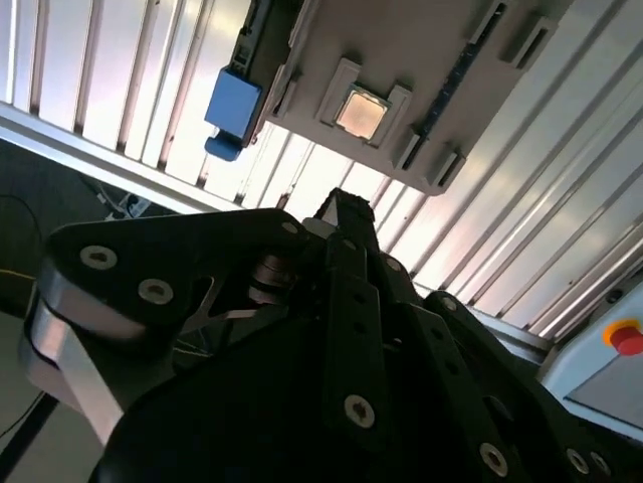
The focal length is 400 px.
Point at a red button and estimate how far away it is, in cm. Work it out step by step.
Location: (626, 339)
Opposite edges: (626, 327), (626, 355)
Span in pixels = 355 − 327 = 28 px
Physical span ≈ 2.8 cm
Depth = focal length × physical span / span in pixels = 400 × 2.8 / 28 = 40.0 cm
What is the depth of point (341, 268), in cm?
11.1
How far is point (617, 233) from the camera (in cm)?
39.5
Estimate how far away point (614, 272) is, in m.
0.42
